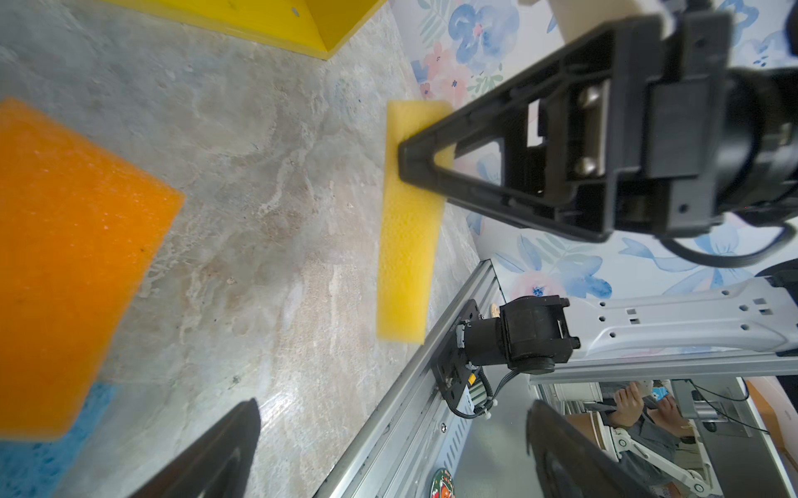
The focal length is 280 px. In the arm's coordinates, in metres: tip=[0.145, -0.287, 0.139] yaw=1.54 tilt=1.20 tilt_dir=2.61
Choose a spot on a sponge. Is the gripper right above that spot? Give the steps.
Sponge: pixel (411, 204)
Spot straight below the gripper: (218, 418)
Error right in the image ≈ 0.011 m
Error up in the image ≈ 0.087 m
Image right, in the arm's axes = (cos(yaw), sin(yaw)) = (cos(1.54), sin(1.54)) = (0.031, 1.000)
Image up, in the arm's axes = (-sin(yaw), cos(yaw)) = (-1.000, 0.031)
Move = error right * image right + error up * image up = 0.011 * (0.031, 1.000) + 0.087 * (-1.000, 0.031) = (-0.087, 0.014) m
New position = tip + move = (0.145, -0.287) + (-0.087, 0.014) = (0.058, -0.273) m
Length of the move = sqrt((-0.087)^2 + 0.014^2) = 0.088 m
Lined up (within 0.02 m)? 0.088 >= 0.02, so no
